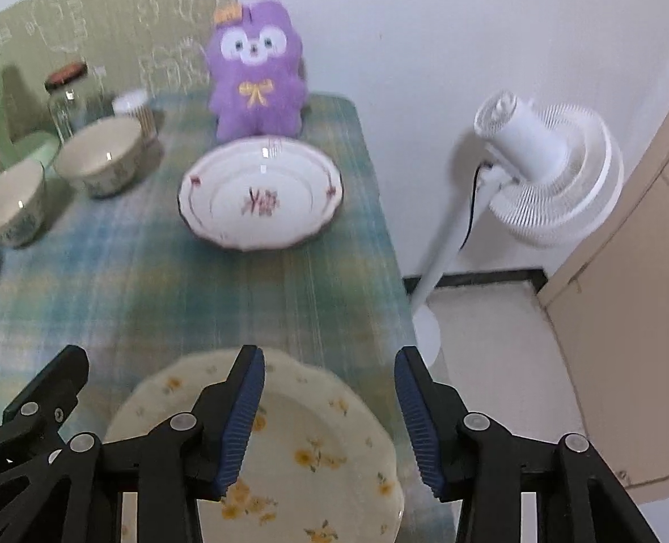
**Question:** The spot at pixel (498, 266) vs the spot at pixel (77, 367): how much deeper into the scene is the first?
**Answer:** Behind the spot at pixel (77, 367), at a greater camera distance, sits the spot at pixel (498, 266), by 1062 millimeters.

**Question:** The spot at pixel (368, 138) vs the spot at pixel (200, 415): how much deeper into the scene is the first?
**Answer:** Behind the spot at pixel (200, 415), at a greater camera distance, sits the spot at pixel (368, 138), by 580 millimeters.

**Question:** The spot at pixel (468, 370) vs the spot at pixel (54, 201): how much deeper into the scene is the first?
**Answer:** Behind the spot at pixel (54, 201), at a greater camera distance, sits the spot at pixel (468, 370), by 689 millimeters.

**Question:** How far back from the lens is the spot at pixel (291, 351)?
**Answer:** Looking through the camera, the spot at pixel (291, 351) is about 291 millimeters away.

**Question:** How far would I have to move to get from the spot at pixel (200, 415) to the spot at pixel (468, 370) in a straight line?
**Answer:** The spot at pixel (200, 415) and the spot at pixel (468, 370) sit about 1126 millimeters from each other.

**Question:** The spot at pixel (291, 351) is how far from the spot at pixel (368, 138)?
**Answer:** The spot at pixel (368, 138) and the spot at pixel (291, 351) sit about 506 millimeters from each other.

